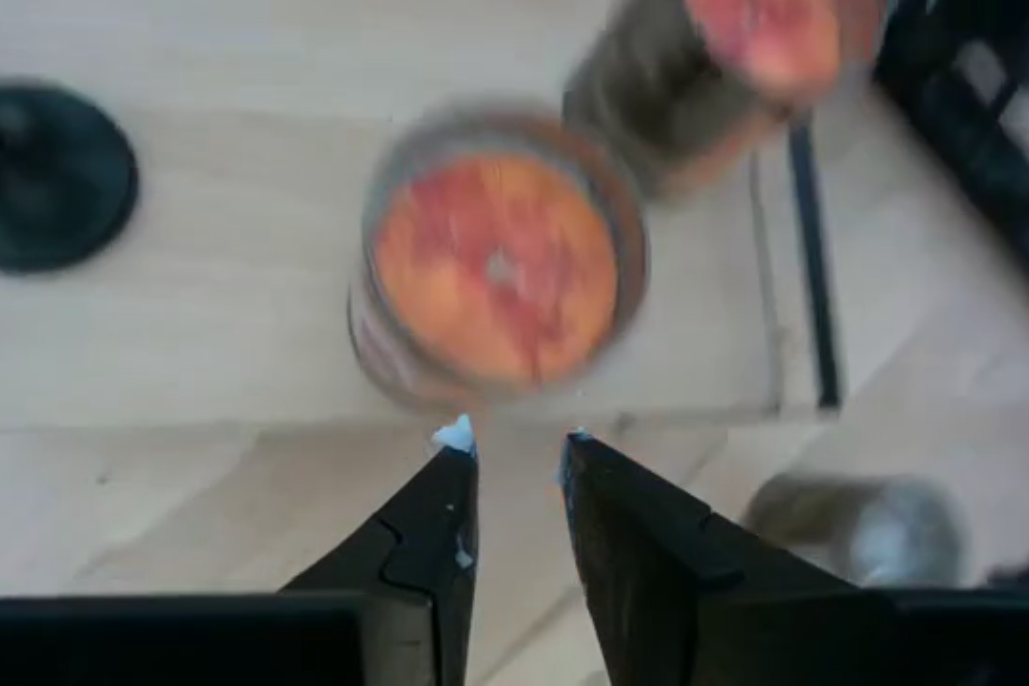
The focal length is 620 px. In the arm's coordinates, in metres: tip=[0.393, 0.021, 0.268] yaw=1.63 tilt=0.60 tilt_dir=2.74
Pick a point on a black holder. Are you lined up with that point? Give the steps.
Black holder: at (23, 181)
Spot straight below the gripper: (343, 459)
Error right in the picture: about -0.126 m
Error up in the picture: about 0.090 m
Picture right, in the arm's axes = (cos(yaw), sin(yaw)) = (cos(1.63), sin(1.63)) = (-0.059, 0.998)
Picture up, in the arm's axes = (-sin(yaw), cos(yaw)) = (-0.998, -0.059)
Move = error right * picture right + error up * picture up = -0.126 * (-0.059, 0.998) + 0.090 * (-0.998, -0.059) = (-0.082, -0.131) m
Target = tip + move = (0.393, 0.021) + (-0.082, -0.131) = (0.311, -0.110) m
Distance to move = sqrt((-0.082)^2 + (-0.131)^2) = 0.155 m
Lined up (within 0.02 m)? 0.155 >= 0.02, so no
